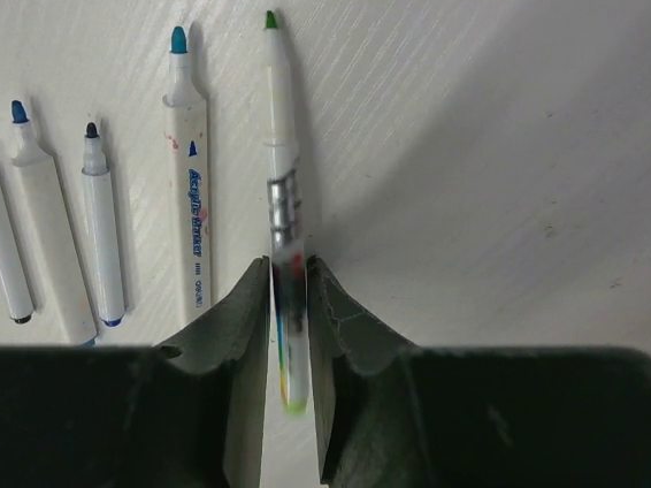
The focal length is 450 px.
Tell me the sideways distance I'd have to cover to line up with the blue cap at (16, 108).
8.7cm left

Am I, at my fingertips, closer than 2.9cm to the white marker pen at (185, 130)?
no

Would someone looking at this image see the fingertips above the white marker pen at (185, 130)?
no

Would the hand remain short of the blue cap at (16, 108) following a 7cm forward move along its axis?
no

